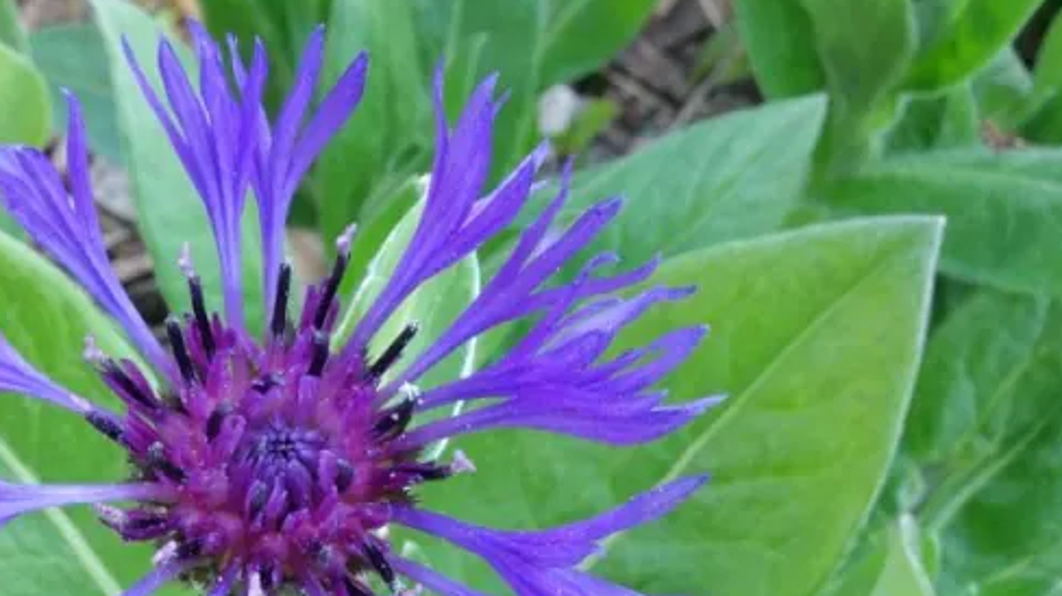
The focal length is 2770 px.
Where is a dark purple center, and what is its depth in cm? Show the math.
Location: (268, 453)
Endpoints: (103, 362), (394, 575)
Span in pixels = √((394 − 103)² + (575 − 362)²) = 361 px
Physical span ≈ 2.4 cm
Depth = focal length × physical span / span in pixels = 2770 × 2.4 / 361 = 18.4 cm
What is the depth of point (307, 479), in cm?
17.7
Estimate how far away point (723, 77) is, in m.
0.335
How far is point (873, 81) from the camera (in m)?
0.239
